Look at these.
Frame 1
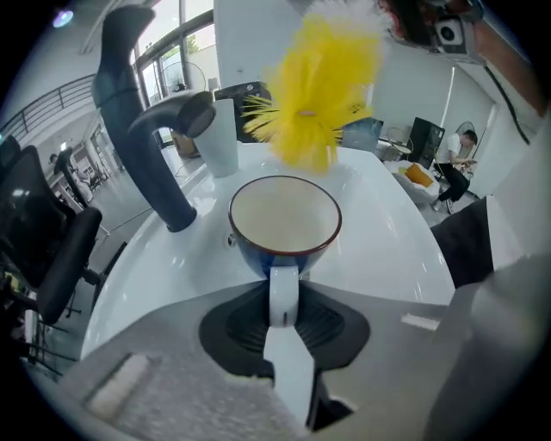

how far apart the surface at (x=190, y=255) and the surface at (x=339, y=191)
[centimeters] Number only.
23
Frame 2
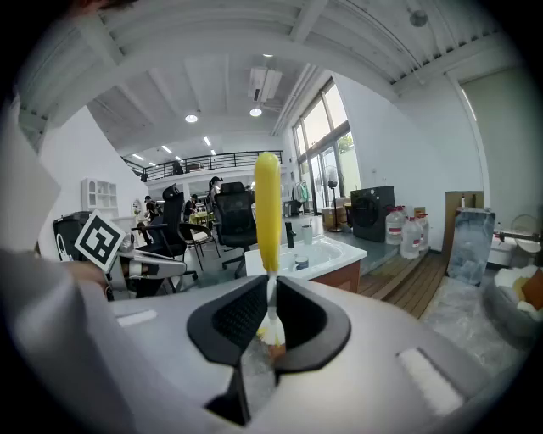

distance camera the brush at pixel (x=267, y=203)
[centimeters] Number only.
9
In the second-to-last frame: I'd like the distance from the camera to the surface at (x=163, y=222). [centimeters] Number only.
15
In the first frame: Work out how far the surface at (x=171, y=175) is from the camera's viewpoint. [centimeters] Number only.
12
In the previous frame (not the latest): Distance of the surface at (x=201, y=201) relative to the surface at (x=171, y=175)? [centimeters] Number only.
7
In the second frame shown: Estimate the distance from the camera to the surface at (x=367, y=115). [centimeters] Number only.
188
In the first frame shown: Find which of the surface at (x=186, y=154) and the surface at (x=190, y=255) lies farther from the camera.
surface at (x=186, y=154)
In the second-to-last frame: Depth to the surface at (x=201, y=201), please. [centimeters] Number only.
18
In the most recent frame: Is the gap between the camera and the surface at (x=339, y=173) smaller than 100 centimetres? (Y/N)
N
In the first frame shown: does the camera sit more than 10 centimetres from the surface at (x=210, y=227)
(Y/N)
Y
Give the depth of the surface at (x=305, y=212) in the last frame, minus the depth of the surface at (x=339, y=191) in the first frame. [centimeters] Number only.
516
